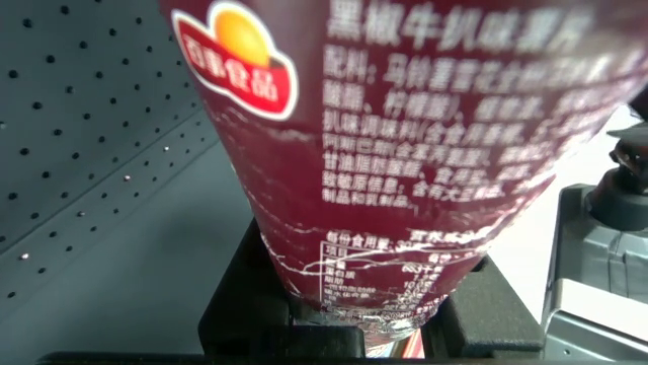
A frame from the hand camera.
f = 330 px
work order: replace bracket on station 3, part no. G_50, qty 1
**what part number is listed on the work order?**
the part number listed is G_50.

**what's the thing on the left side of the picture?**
it's a grey panel with rows of small holes, like a pegboard.

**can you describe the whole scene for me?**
a dark red snack package with white chinese text and a red and yellow logo is held up close to the camera, with black gripper parts below it. on the left there's a grey panel full of small holes. on the right there's some grey and black equipment against a bright white background.

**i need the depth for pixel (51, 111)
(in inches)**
approx. 9.5 inches

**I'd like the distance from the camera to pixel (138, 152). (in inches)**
approx. 12.7 inches

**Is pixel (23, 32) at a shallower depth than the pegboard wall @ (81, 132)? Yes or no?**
yes

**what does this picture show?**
it shows a close-up of a dark red food package with chinese writing, at a black gripper in front of a grey perforated panel.

